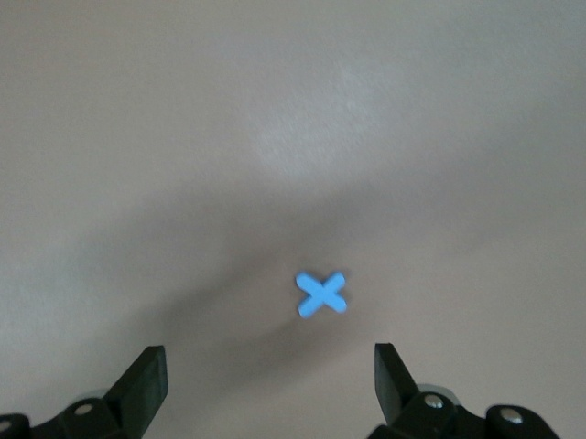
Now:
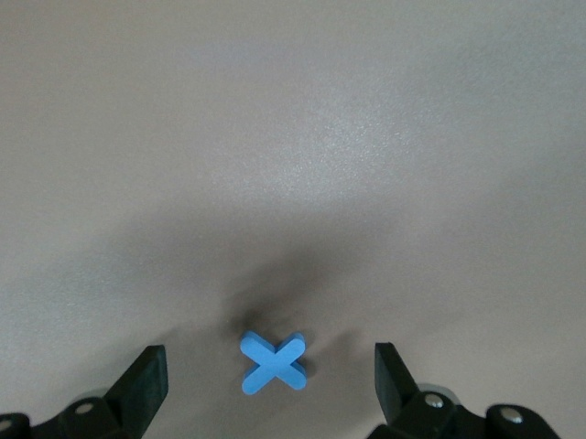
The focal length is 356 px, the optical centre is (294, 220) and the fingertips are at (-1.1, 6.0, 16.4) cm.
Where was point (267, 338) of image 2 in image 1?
[315, 275]
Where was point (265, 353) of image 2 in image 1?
[315, 285]
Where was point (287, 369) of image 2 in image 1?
[331, 297]
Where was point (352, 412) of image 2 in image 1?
[380, 327]
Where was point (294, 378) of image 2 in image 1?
[337, 303]
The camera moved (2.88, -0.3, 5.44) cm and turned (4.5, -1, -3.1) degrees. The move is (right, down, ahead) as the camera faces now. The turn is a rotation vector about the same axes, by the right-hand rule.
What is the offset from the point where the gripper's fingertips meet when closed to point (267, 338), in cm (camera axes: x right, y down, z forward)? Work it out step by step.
Same point in image 1: (315, 275)
Lens distortion: small
Without the rotation = (315, 275) rotated by (-4.5, 1, 3.1) degrees = (318, 305)
Shift in x = 318 − 267 = 51 px
Pixels from centre = 318 − 294 = 24 px
Depth = (focal length × move right − pixels from centre × move ahead) ÷ shift = (356 × 2.88 − 24 × 5.44) ÷ 51 = (1025.28 − 130.56) ÷ 51 = 894.72 ÷ 51 = 17.5 cm
Right of the camera = (x − centre x) × depth ÷ focal length = (267 − 294) × 17.5 ÷ 356 = -1.3 cm
Down from the camera = (y − centre y) × depth ÷ focal length = (338 − 220) × 17.5 ÷ 356 = 5.8 cm
Offset = (right, down, depth) − fingertips = (-1.3, 5.8, 17.5) − (-1.1, 6.0, 16.4) = (-0.2, -0.2, 1.1) cm
Between the fingers? maybe
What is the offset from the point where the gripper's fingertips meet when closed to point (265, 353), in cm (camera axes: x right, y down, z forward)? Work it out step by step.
Same point in image 1: (315, 285)
Lens distortion: small
Without the rotation = (315, 285) rotated by (-4.5, 1, 3.1) degrees = (317, 316)
Shift in x = 317 − 265 = 52 px
Pixels from centre = 317 − 294 = 23 px
Depth = (focal length × move right − pixels from centre × move ahead) ÷ shift = (356 × 2.88 − 23 × 5.44) ÷ 52 = (1025.28 − 125.12) ÷ 52 = 900.16 ÷ 52 = 17.3 cm
Right of the camera = (x − centre x) × depth ÷ focal length = (265 − 294) × 17.3 ÷ 356 = -1.4 cm
Down from the camera = (y − centre y) × depth ÷ focal length = (353 − 220) × 17.3 ÷ 356 = 6.5 cm
Offset = (right, down, depth) − fingertips = (-1.4, 6.5, 17.3) − (-1.1, 6.0, 16.4) = (-0.3, 0.5, 0.9) cm
Between the fingers? maybe
